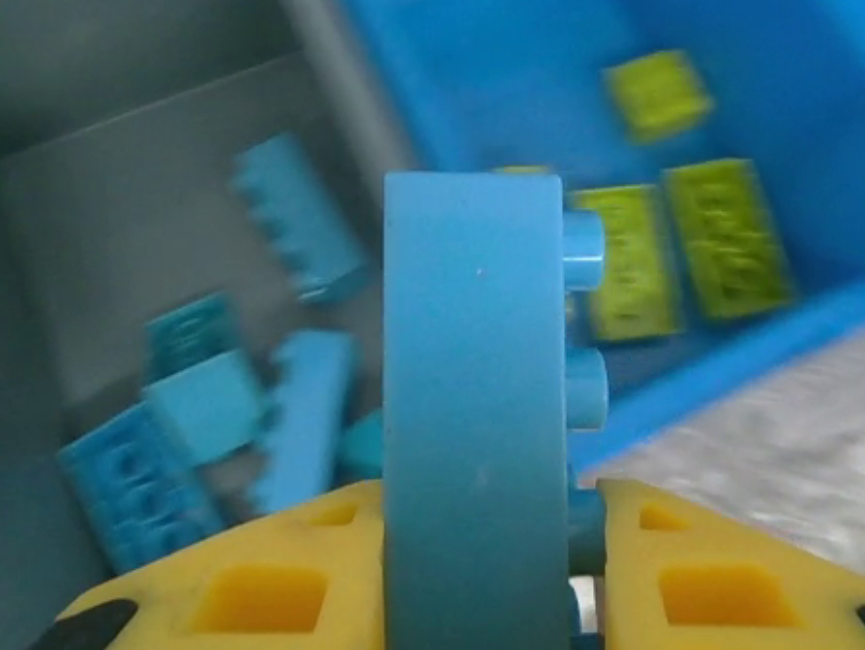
(1) To protect a centred gripper from the grey-blue bin near (84, 26), on which side should a bumper pad go, left or right?
Solution: left
(2) Once the picture is rotated 180 degrees, which would have the larger top-origin y pixel value, the lime green bricks near (724, 229) or the blue brick near (470, 356)?
Solution: the lime green bricks
(3) If the photo were cut vertically halfway between the lime green bricks near (724, 229) and the blue brick near (470, 356), would the lime green bricks near (724, 229) be on the left or right piece?
Solution: right
(4) Suppose a radar at the camera lens pinged once. Would the echo off the blue bricks near (144, 472) arrive before the echo off the blue brick near (470, 356)?
Solution: no
(5) Tracing a straight line with your finger from the lime green bricks near (724, 229) toward the blue brick near (470, 356), do you move right or left?
Solution: left
(6) Seen through the front of a slide of this image, which side holds the blue bricks near (144, 472), right or left?
Solution: left
